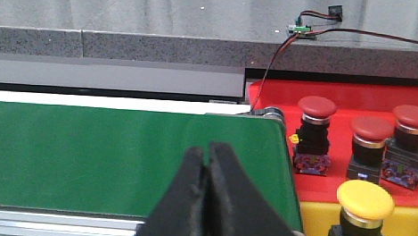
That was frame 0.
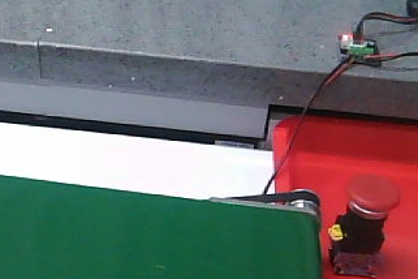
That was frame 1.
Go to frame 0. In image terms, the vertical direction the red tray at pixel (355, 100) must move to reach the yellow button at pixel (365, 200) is down.
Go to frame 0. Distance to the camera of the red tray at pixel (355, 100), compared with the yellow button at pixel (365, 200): farther.
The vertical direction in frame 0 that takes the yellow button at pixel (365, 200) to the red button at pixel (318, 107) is up.
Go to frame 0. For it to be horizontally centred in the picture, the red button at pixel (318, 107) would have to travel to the left.
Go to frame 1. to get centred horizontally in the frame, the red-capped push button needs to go left.
